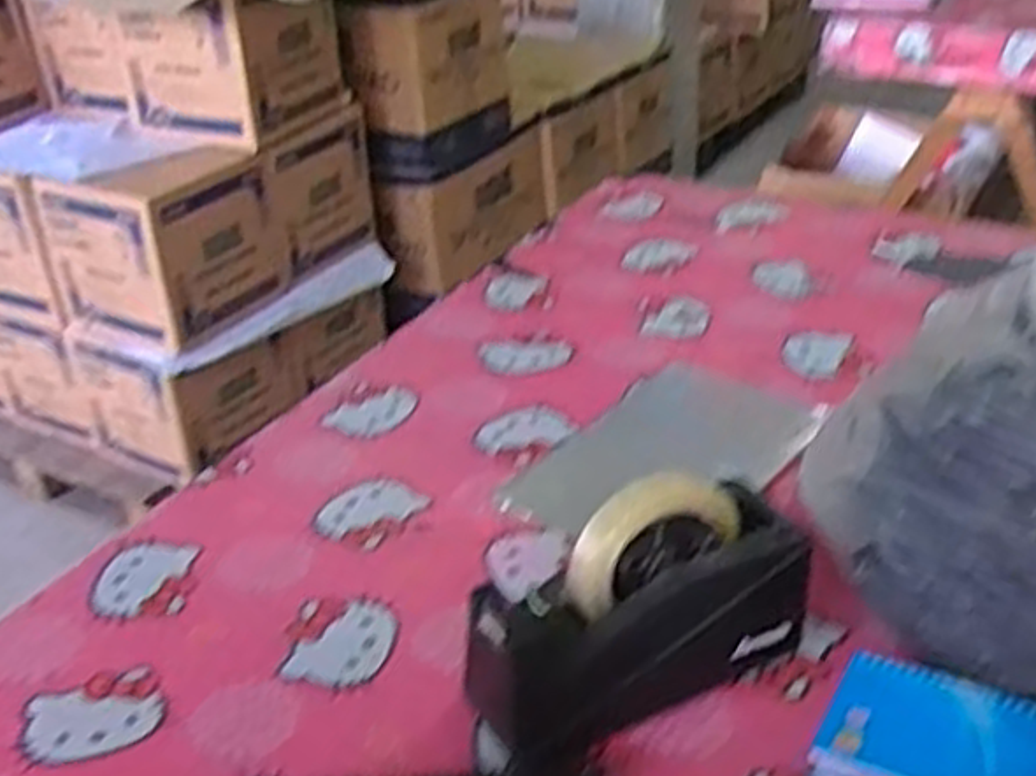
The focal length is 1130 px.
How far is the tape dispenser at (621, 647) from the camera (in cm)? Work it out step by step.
Opposite edges: (465, 696), (807, 534)
Physical span ≈ 21.9 cm
Span in pixels = √((807 − 465)² + (696 − 534)²) = 378 px
Distance from the camera = focal length × physical span / span in pixels = 1130 × 21.9 / 378 = 65.5 cm
